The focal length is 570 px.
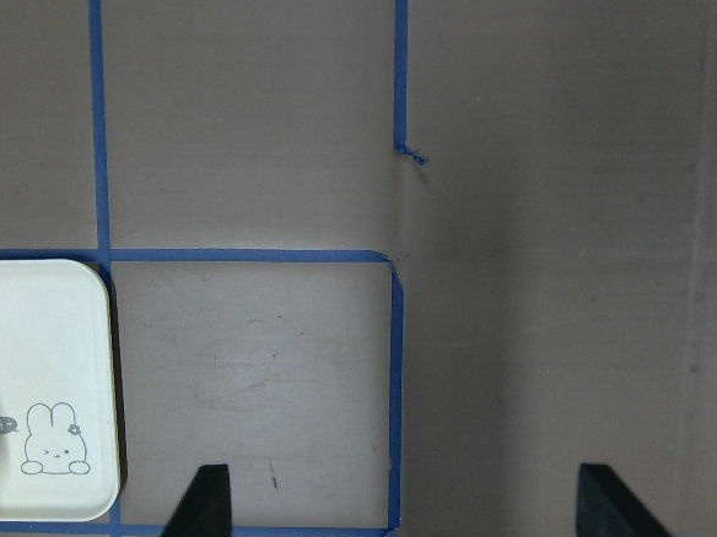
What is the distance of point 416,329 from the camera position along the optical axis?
47.0 centimetres

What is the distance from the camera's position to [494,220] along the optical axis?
459 mm

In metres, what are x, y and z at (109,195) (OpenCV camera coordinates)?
(-0.202, -0.059, 0.466)

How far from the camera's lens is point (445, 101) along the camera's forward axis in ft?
1.477

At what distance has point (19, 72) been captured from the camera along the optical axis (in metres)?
0.457

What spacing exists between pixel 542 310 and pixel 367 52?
251 mm

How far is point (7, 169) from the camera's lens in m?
0.466

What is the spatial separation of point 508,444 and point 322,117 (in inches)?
12.29

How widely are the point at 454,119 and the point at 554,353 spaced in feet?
0.683

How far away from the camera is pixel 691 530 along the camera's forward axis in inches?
19.01

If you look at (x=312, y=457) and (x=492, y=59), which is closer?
(x=492, y=59)

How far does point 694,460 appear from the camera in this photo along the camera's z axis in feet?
1.562

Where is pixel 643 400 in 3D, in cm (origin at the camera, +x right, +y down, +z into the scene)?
(23.8, 11.0, 47.2)

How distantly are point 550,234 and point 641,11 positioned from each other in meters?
0.185

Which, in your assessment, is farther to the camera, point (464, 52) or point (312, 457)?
point (312, 457)

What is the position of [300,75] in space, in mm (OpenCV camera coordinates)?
(-46, -153, 451)

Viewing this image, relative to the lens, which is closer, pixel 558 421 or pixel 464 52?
pixel 464 52

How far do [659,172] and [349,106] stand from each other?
0.831ft

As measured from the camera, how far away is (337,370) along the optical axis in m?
0.476

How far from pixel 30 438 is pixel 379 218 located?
35.2 centimetres

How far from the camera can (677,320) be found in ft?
1.522
